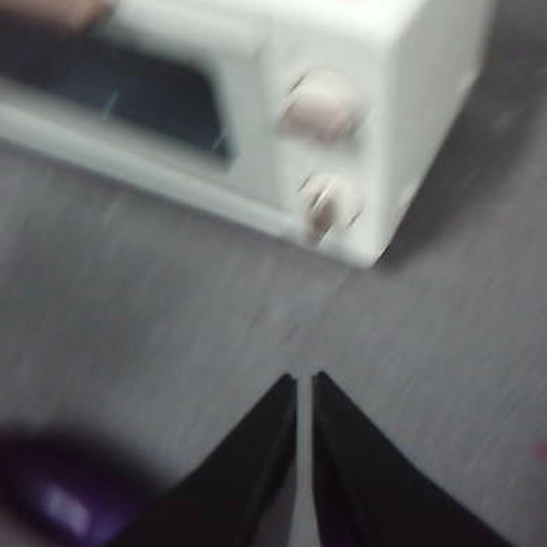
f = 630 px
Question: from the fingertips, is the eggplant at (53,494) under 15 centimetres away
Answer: No

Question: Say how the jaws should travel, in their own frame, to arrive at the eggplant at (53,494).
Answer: 12.5 centimetres left, 16.2 centimetres down, 14.7 centimetres forward

